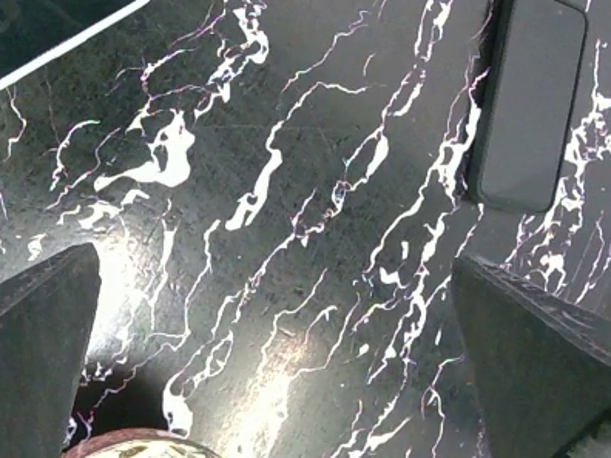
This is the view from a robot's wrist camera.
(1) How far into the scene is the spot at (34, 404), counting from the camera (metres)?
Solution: 0.109 metres
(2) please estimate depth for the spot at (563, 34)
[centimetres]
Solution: 41.8 centimetres
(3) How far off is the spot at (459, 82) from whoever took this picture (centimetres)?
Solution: 39.2 centimetres
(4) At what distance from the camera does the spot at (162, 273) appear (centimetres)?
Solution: 31.9 centimetres
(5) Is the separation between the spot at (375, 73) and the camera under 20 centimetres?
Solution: no
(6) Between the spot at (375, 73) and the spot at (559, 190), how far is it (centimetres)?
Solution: 18.3 centimetres
